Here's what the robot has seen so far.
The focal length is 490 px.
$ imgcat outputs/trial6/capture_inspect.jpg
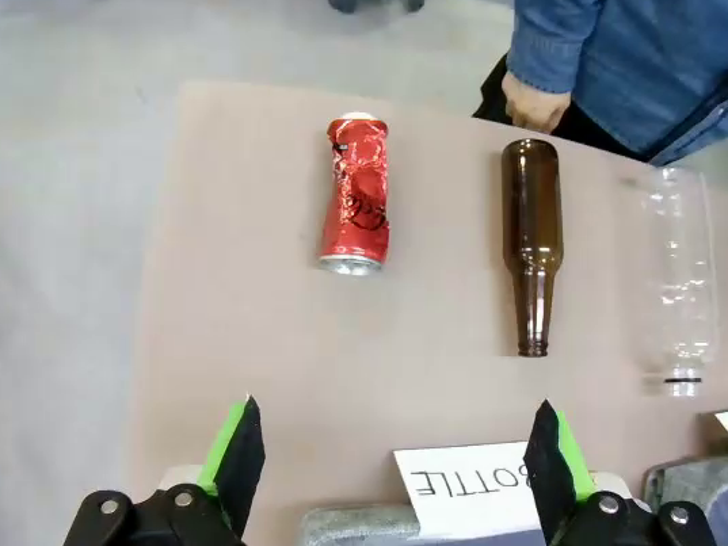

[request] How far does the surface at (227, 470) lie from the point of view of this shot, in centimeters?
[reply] Around 10.7 centimeters
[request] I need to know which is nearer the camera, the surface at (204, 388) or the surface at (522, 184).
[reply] The surface at (204, 388)
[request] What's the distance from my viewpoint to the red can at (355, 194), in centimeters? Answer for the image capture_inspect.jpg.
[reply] Around 40.2 centimeters
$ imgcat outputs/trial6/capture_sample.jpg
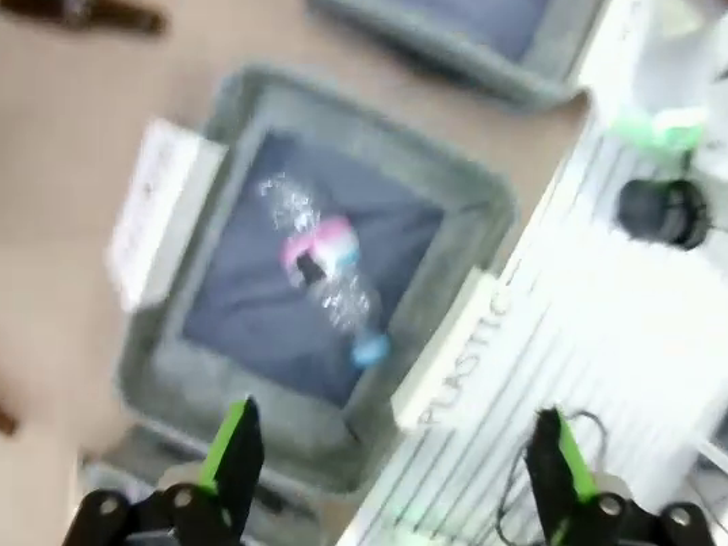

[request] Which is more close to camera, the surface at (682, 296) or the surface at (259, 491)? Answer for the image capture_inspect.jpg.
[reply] The surface at (259, 491)
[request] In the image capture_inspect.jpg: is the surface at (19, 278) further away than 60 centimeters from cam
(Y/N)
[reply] Y
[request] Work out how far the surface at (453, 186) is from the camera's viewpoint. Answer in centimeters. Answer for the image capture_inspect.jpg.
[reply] Around 46.2 centimeters
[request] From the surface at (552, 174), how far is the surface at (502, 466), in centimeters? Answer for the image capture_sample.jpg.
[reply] Around 28.6 centimeters
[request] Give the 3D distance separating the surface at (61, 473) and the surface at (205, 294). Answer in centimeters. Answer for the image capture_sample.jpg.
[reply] Around 27.4 centimeters
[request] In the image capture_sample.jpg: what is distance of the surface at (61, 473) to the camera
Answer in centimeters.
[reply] Around 43.1 centimeters
